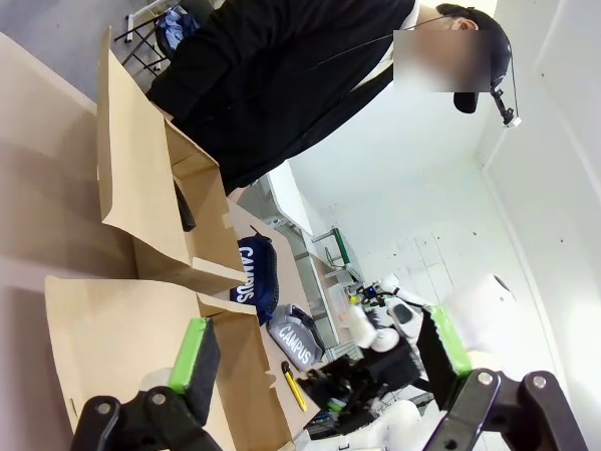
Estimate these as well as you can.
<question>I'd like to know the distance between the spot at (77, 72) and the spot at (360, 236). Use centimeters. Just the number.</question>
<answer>306.3</answer>
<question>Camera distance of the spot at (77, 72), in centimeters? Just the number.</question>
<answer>161.0</answer>
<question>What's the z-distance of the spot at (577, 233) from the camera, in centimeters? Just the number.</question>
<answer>228.7</answer>
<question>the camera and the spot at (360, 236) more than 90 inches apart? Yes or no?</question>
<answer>Yes.</answer>
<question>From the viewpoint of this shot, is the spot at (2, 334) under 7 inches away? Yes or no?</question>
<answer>No.</answer>
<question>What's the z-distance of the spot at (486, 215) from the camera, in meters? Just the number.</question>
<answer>3.512</answer>
